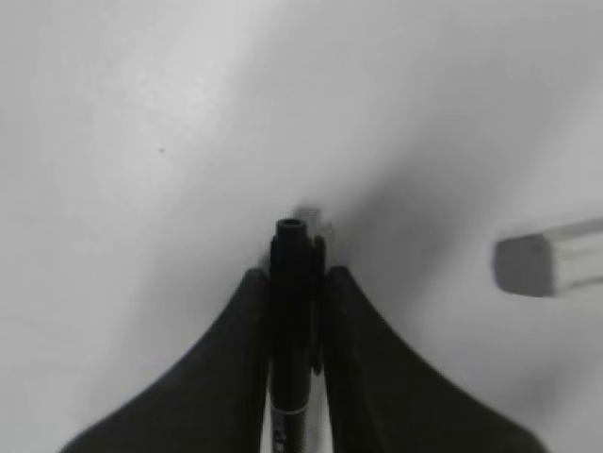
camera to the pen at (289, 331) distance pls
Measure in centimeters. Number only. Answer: 11
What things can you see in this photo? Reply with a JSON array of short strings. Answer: ["black pen", "dark gripper fingers", "white object with a dark grey end", "pale surface"]
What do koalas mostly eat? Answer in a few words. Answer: Eucalyptus leaves
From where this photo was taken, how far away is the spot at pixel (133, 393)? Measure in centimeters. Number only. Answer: 15
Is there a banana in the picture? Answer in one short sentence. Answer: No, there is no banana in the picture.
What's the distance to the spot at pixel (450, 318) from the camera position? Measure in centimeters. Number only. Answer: 15
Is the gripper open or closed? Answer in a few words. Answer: Closed around an object
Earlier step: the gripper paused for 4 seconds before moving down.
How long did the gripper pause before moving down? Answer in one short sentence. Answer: It paused for 4 seconds.
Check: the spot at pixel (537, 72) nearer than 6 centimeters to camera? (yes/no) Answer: no
